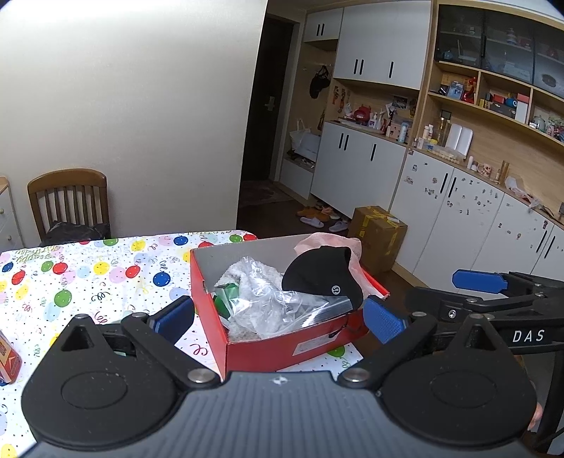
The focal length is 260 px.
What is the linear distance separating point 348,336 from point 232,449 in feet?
1.371

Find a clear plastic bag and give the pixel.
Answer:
[268, 300]

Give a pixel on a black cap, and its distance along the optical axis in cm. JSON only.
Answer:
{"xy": [322, 277], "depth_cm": 38.4}

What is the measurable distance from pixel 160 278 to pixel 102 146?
0.877m

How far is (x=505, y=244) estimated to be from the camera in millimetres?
1201

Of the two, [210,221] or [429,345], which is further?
[210,221]

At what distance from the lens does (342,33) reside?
1.954 m

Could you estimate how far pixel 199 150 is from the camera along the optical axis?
1.236 meters

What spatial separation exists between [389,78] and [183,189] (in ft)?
5.764

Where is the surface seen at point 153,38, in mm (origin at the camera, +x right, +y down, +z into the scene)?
(-559, -871, 823)

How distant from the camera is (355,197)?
2.272 m

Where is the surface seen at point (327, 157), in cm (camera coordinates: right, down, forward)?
(46.8, -76.6, 250.3)

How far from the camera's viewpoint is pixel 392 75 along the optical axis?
168.1 cm

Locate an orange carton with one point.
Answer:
[7,355]

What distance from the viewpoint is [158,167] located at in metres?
1.166

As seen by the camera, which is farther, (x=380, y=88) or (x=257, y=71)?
(x=257, y=71)

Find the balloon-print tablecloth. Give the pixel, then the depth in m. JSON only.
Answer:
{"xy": [88, 278], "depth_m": 0.445}

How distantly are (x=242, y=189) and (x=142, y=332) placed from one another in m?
2.965

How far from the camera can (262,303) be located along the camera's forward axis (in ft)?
1.247

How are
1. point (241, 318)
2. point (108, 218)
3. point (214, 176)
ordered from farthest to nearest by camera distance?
point (214, 176)
point (108, 218)
point (241, 318)

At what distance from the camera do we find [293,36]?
8.106 feet

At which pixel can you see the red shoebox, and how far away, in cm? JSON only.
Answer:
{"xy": [282, 346], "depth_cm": 32.4}
